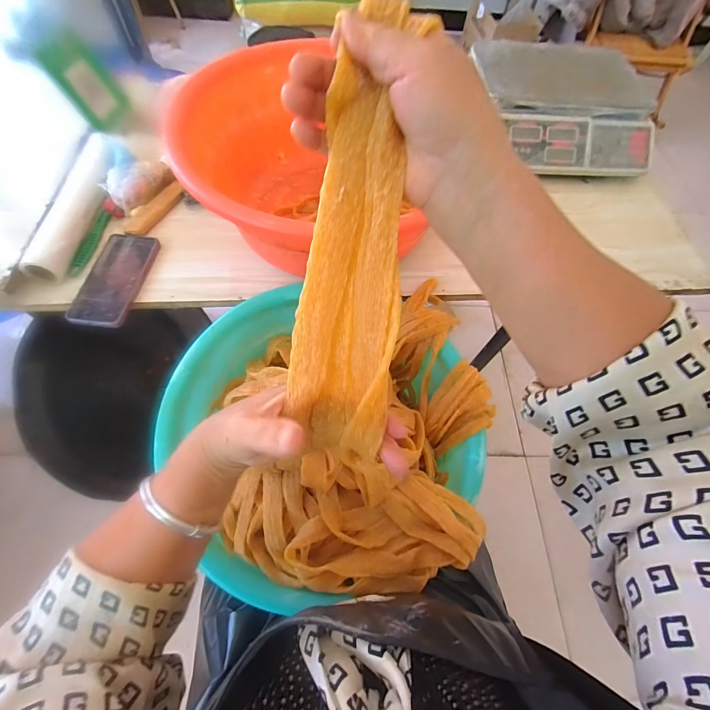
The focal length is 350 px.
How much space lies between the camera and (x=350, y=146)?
0.700 ft

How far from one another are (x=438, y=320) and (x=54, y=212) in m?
0.582

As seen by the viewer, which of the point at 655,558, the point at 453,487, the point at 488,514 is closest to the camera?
the point at 655,558

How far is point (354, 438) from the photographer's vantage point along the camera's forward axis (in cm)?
23.7

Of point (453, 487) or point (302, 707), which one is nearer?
point (302, 707)

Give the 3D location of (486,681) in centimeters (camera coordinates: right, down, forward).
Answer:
(7.4, 18.3, 19.6)

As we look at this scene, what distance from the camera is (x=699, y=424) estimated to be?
203 mm

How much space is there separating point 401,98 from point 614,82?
0.879m

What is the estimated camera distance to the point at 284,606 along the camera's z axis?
401 mm

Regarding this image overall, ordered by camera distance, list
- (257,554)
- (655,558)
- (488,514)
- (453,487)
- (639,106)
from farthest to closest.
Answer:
(488,514) > (639,106) > (453,487) > (257,554) > (655,558)

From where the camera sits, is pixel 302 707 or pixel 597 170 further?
pixel 597 170

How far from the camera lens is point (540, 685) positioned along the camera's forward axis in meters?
0.194

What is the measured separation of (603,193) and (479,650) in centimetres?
81.5

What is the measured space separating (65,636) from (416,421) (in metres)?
0.398

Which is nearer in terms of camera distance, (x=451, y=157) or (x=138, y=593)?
(x=451, y=157)

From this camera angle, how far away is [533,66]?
712 millimetres

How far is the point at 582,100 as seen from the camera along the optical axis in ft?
2.275

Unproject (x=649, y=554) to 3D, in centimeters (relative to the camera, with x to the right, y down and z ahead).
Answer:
(15.8, 10.7, 18.8)

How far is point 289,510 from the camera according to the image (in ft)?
1.403

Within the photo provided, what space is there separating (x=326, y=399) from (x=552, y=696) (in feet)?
0.671

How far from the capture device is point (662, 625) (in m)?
0.168

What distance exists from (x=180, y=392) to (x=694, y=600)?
1.682 ft

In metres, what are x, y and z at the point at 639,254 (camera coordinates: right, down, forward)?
(0.525, -0.184, 0.646)
